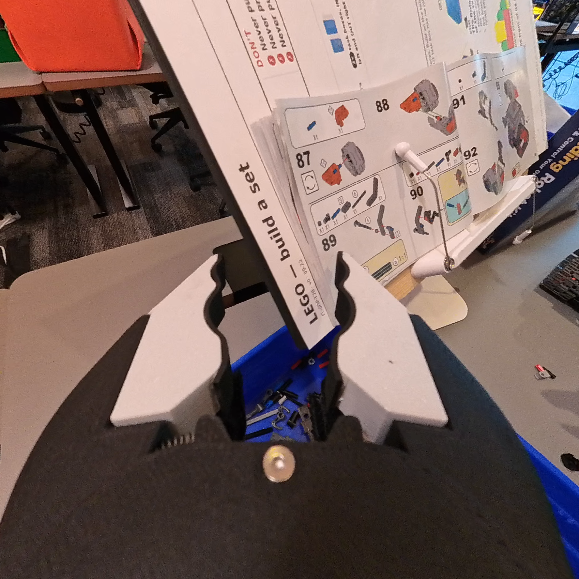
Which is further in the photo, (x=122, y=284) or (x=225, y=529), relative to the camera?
(x=122, y=284)

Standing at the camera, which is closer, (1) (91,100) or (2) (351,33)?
(2) (351,33)

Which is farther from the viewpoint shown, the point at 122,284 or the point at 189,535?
the point at 122,284

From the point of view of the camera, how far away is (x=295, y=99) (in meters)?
0.134

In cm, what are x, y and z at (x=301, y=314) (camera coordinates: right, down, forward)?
(0.6, 1.4, 15.4)

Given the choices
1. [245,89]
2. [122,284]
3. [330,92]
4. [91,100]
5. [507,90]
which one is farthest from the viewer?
[91,100]

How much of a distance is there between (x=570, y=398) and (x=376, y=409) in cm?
43.7

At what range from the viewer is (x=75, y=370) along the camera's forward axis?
297 mm

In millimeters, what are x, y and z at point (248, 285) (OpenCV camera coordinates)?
(-62, -7, 388)

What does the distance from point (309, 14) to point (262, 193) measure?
4.18 inches

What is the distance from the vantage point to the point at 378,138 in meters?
0.174

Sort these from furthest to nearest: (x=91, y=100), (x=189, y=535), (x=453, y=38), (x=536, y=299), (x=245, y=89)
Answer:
(x=91, y=100), (x=536, y=299), (x=453, y=38), (x=245, y=89), (x=189, y=535)

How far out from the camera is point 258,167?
0.131m

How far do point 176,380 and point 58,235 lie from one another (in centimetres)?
186.1

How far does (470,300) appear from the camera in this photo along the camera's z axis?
412 mm

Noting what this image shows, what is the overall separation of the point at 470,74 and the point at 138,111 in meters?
2.939

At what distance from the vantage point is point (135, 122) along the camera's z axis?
2.173 m

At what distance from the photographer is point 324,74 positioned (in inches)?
5.87

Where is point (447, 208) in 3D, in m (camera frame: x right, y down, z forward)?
(0.125, -0.065, 0.212)

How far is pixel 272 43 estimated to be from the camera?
131 millimetres

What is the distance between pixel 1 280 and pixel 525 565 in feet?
6.064

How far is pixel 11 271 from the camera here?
1.246 meters

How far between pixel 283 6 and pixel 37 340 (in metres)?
0.411
